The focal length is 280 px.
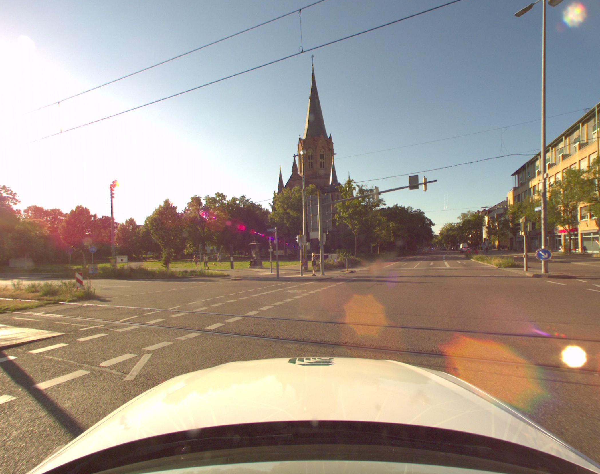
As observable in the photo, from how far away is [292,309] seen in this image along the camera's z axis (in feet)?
25.3

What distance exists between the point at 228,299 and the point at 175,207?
2190 centimetres

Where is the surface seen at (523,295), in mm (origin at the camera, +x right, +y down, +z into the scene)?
(7237, 1859, 8710)

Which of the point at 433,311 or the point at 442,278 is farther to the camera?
the point at 442,278

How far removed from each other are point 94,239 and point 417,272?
35.6 meters

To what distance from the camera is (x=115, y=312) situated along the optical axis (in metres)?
8.25

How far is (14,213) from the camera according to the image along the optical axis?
64.6m

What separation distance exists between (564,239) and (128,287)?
6280 centimetres

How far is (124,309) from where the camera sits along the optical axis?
8627 mm

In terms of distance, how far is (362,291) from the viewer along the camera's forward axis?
10.8 m

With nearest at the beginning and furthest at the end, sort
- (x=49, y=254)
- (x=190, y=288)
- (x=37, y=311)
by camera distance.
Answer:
(x=37, y=311) < (x=190, y=288) < (x=49, y=254)

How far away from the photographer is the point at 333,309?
24.3 ft

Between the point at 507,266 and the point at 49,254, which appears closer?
the point at 507,266

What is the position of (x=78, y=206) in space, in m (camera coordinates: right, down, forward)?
(-26.28, -3.52, 33.90)

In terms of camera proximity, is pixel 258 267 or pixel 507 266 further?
pixel 258 267

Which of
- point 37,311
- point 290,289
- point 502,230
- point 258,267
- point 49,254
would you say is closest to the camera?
point 37,311

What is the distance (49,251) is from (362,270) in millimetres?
93221

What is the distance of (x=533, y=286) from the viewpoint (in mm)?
10476

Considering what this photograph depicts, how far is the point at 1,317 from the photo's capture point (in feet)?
26.8

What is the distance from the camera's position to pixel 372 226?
48.8 meters

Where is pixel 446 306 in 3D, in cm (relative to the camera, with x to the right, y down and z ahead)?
(398, 187, 735)

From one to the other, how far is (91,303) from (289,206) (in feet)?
151

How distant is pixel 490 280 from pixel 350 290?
7351 mm
